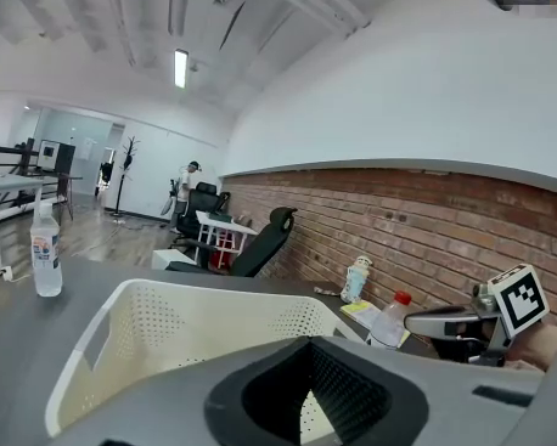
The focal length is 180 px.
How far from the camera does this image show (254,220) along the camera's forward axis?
2.194 m

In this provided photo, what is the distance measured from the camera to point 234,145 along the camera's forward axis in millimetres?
3791

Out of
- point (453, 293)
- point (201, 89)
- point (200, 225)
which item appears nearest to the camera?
point (453, 293)

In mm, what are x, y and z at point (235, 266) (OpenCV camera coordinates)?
(-326, 321, 1344)

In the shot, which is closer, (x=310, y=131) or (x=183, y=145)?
(x=310, y=131)

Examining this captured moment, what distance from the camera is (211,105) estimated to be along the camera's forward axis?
4.234 meters

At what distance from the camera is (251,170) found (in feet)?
7.679

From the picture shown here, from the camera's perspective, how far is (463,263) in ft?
1.508

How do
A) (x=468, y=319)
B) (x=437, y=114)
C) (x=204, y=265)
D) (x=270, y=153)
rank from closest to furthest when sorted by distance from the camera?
(x=468, y=319), (x=437, y=114), (x=204, y=265), (x=270, y=153)

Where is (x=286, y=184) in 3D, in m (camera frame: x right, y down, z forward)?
(0.071, -0.368, 1.736)

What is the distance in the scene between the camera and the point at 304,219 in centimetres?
136.7

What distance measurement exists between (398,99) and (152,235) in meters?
3.904

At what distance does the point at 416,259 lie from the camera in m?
0.626

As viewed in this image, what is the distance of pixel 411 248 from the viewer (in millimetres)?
656

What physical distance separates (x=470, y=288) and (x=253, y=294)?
2.391 ft

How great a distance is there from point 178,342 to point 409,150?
95.8cm

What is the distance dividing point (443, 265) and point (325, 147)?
3.074 feet

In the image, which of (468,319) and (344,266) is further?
(344,266)

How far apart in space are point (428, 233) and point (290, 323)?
668mm

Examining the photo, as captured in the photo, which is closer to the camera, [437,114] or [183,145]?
[437,114]

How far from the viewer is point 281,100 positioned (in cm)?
208.7

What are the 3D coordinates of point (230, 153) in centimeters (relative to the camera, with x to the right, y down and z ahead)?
(-102.8, -147.2, 385.6)

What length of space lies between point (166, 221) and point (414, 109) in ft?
16.528
